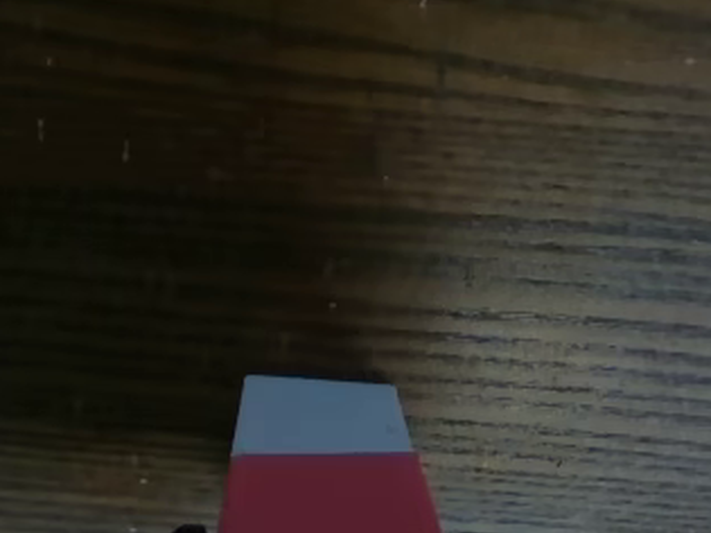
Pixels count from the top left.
Depth of the spot at pixel [41, 35] from the viewer (cm)? 10.7 cm
How far into the scene is the red cube at pixel [319, 518], counting from the camera (cm)? 8.7 cm
From the camera's point of view, is the spot at pixel [676, 236] more than 7 cm away? (yes/no) Yes
Next, the distance between the spot at pixel [23, 486] and the red cube at pixel [319, 518]. I need it in cm. 6.7 cm
How far apart are the spot at pixel [253, 105] and the spot at pixel [497, 7] in real space, point to point (cm)? 3.9 cm
How far back from the lens is the spot at pixel [156, 430] (cm)? 12.4 cm
How far is the spot at pixel [676, 236] located from the spot at pixel [41, 35] (cm)? 10.4 cm
What's the range from the camera to the spot at pixel [497, 7] (cm)? 11.2 cm
